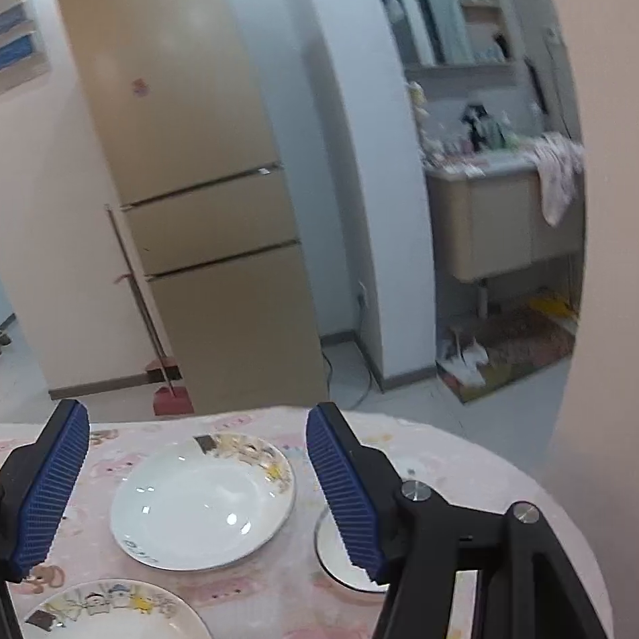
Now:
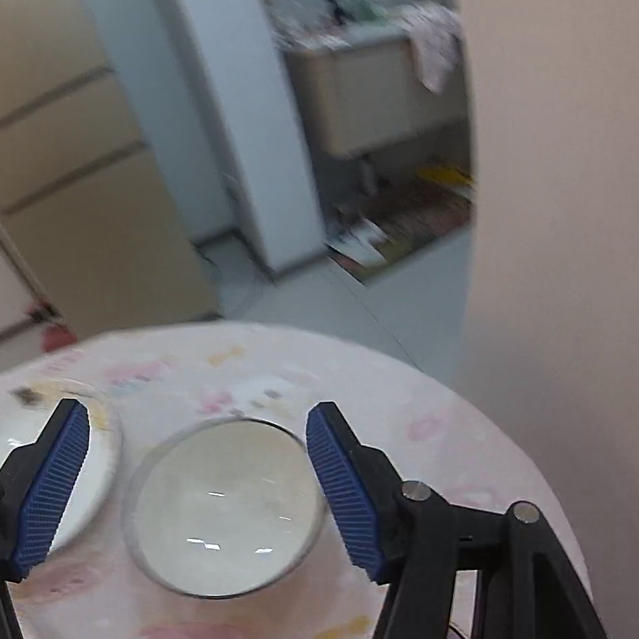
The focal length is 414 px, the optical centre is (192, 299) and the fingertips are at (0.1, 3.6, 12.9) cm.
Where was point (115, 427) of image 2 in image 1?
[292, 481]
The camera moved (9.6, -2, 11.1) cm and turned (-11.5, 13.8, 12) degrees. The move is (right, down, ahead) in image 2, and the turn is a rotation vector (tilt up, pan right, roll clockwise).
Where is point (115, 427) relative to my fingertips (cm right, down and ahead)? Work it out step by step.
Match in image 1: (292, 481)
Lens distortion: too large to triangulate
Estimated depth: about 34.6 cm
Right of the camera: about -6.8 cm
Down from the camera: about 11.2 cm
From the fingertips = (right, down, depth) - fingertips = (-6.8, 11.2, 34.6) - (0.1, 3.6, 12.9) = (-6.9, 7.6, 21.7) cm
Between the fingers? no
